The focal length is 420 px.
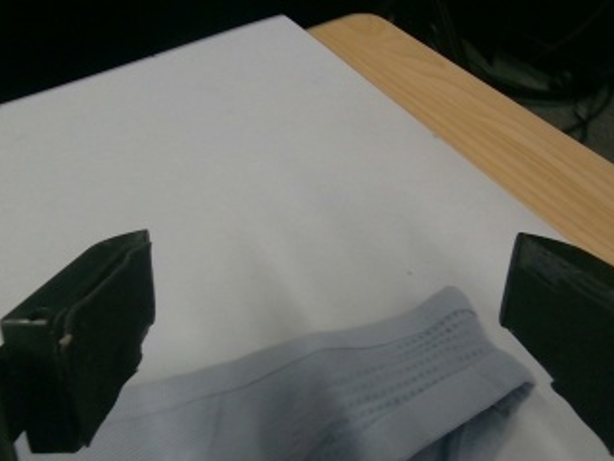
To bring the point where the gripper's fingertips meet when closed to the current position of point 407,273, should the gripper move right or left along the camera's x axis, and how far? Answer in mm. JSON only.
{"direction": "right", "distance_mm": 48}

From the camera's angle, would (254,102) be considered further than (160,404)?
Yes

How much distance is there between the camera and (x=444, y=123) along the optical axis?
12.32 inches

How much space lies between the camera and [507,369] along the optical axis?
17.6 cm

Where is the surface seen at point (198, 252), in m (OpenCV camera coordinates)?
(-0.058, 0.012, 0.221)

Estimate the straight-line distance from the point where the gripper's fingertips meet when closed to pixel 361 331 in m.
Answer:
0.087

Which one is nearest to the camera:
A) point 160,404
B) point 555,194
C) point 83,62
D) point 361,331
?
point 160,404

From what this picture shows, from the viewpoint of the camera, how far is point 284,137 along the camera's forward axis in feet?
0.914

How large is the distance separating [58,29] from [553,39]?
1.289 metres

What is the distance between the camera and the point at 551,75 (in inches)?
51.51

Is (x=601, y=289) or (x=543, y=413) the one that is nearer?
(x=601, y=289)

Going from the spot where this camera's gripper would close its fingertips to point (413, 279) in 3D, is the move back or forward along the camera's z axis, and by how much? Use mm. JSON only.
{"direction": "forward", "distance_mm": 98}

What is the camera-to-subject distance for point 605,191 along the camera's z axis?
27.2cm

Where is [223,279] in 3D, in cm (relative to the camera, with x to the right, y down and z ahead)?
(-4.3, 2.5, 21.1)

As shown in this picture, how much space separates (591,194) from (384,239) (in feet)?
0.484

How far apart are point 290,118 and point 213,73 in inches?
3.33

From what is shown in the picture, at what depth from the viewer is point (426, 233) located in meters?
0.228

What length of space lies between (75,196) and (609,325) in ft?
0.858

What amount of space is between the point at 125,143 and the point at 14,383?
0.245 m

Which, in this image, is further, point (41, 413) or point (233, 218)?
point (233, 218)

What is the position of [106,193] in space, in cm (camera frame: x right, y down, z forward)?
(-12.3, -2.3, 24.8)

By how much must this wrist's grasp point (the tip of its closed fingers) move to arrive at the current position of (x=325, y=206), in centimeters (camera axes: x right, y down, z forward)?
(0.7, -2.0, 12.8)

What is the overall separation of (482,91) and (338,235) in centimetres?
20.1

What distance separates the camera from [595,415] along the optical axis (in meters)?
0.072

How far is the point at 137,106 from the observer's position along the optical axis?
302 mm

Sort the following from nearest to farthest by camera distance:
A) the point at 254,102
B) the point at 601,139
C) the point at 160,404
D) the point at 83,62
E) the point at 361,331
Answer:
1. the point at 160,404
2. the point at 361,331
3. the point at 254,102
4. the point at 83,62
5. the point at 601,139

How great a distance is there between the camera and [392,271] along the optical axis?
8.40 inches
